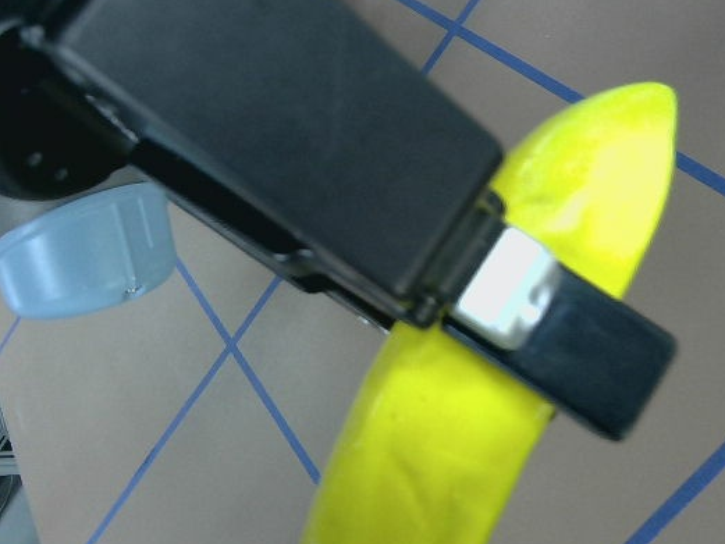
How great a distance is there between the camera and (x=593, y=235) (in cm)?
10.8

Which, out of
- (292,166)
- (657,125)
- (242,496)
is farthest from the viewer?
(242,496)

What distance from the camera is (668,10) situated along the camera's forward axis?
475mm

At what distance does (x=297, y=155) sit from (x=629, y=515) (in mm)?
432

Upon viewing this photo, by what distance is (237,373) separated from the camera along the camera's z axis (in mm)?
687

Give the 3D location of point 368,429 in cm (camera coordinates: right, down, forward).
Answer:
(0.1, 2.7, 11.3)

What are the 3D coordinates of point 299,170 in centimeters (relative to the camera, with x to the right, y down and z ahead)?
(-0.8, -1.3, 8.0)

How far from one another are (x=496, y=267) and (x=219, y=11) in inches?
1.97

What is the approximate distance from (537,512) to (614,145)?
413 mm

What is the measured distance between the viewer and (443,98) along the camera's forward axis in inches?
3.23

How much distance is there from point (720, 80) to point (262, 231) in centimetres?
44.9

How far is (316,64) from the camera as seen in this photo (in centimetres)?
8.0

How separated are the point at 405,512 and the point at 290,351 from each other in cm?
54.3

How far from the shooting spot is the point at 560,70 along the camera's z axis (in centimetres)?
52.2

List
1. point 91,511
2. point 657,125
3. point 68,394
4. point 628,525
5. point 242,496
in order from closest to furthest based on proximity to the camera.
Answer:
point 657,125
point 628,525
point 242,496
point 91,511
point 68,394

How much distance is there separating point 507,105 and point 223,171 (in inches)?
19.90

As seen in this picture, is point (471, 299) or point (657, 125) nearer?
point (471, 299)

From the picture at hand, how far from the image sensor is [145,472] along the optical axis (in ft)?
2.45

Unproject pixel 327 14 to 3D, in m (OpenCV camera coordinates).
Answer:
(-0.004, -0.033, 0.080)

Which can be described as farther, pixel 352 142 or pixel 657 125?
pixel 657 125

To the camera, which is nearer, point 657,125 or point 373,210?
point 373,210

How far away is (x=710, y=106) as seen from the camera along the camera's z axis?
44.4cm

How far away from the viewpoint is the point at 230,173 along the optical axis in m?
0.08
